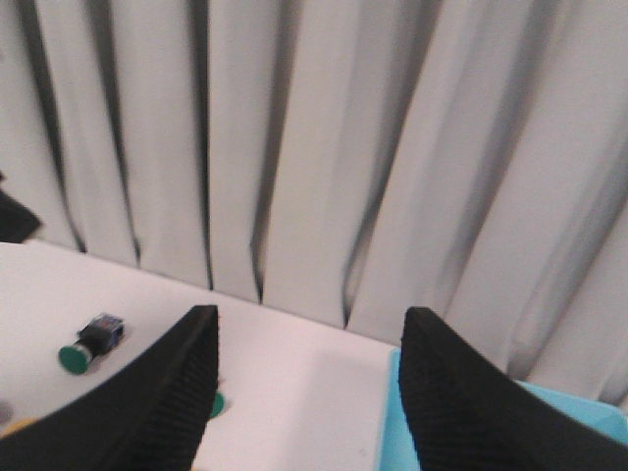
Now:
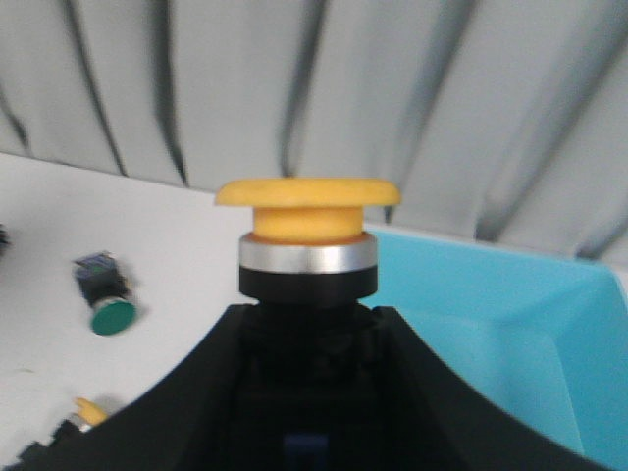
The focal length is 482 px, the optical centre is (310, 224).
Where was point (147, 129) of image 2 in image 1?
[241, 255]
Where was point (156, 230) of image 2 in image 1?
[234, 337]
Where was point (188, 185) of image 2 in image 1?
[263, 304]
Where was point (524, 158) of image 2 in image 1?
[546, 310]
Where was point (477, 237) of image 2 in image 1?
[508, 376]
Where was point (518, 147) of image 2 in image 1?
[541, 300]
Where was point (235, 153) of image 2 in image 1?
[306, 280]
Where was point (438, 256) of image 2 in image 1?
hidden
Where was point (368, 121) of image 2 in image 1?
[418, 266]
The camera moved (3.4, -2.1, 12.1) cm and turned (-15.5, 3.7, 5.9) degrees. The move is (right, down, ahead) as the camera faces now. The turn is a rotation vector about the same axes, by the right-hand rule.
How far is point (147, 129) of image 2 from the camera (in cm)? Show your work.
In image 1: (241, 255)
Lens distortion: small
Without the rotation = (241, 255) rotated by (15.5, -3.7, -5.9) degrees = (204, 132)
Shift in x = 204 − 147 = 57 px
Pixels from centre = 204 − 310 = -106 px
Depth = (focal length × move right − pixels from centre × move ahead) ÷ shift = (482 × 3.4 − (-106) × 12.1) ÷ 57 = (1638.8 − (-1282.6)) ÷ 57 = 2921.4 ÷ 57 = 51.3 cm
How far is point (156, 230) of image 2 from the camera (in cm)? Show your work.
In image 1: (234, 337)
Lens distortion: small
Without the rotation = (234, 337) rotated by (15.5, -3.7, -5.9) degrees = (209, 214)
Shift in x = 209 − 156 = 53 px
Pixels from centre = 209 − 310 = -101 px
Depth = (focal length × move right − pixels from centre × move ahead) ÷ shift = (482 × 3.4 − (-101) × 12.1) ÷ 53 = (1638.8 − (-1222.1)) ÷ 53 = 2860.9 ÷ 53 = 54.0 cm
